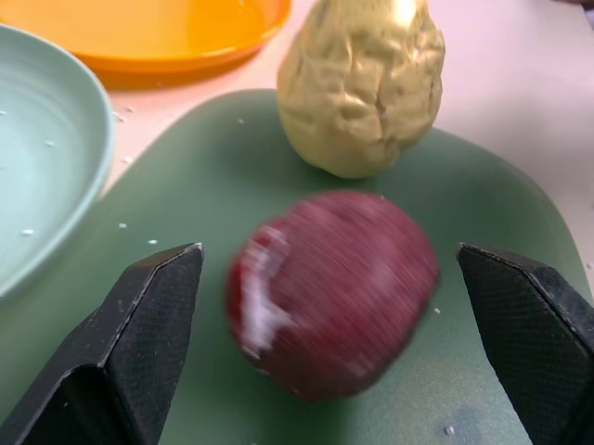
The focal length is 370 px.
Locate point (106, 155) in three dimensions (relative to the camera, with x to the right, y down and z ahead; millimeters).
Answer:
(-76, -28, 146)

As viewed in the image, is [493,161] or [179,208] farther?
[493,161]

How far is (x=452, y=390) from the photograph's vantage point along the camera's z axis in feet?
0.40

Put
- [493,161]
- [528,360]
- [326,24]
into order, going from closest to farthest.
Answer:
[528,360]
[326,24]
[493,161]

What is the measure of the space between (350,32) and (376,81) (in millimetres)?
18

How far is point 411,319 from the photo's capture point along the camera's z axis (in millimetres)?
93

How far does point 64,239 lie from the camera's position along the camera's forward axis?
0.13m

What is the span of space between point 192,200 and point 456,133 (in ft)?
0.52

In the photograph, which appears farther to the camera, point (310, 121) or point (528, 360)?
point (310, 121)

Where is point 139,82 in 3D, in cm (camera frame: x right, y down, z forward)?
(-8.9, -8.1, 20.6)

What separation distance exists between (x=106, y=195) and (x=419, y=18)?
0.457 feet

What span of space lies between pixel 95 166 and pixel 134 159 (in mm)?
23

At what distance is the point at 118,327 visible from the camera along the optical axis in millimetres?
61

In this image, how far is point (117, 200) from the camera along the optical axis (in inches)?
5.97

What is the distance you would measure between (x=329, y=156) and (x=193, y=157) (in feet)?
0.22

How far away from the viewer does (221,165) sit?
17.2 cm

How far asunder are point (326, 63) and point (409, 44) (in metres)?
0.03

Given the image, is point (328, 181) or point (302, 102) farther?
point (328, 181)

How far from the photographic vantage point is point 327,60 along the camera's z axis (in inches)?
5.08

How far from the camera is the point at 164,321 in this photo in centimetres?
7.5

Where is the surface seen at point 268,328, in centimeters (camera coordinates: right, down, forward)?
(-0.6, 2.4, 8.4)

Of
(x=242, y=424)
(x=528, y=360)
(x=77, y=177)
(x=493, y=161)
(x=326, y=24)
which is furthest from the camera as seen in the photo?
(x=493, y=161)

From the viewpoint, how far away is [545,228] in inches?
7.07
